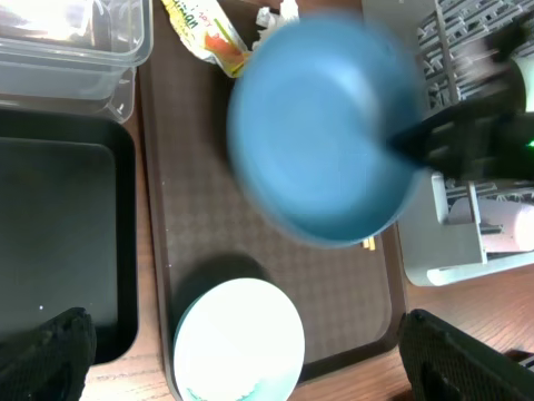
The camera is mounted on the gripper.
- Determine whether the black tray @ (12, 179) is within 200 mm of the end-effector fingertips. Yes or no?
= No
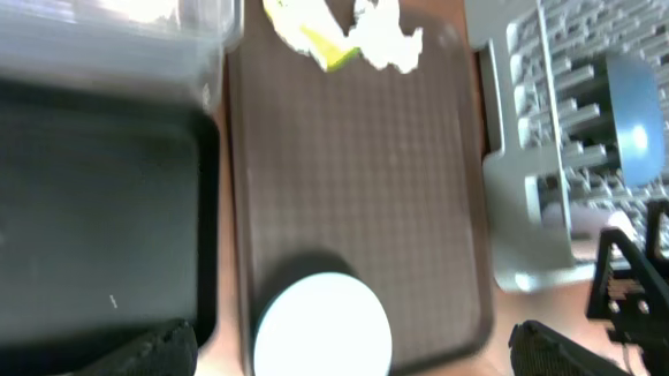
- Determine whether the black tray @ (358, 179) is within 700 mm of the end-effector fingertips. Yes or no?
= Yes
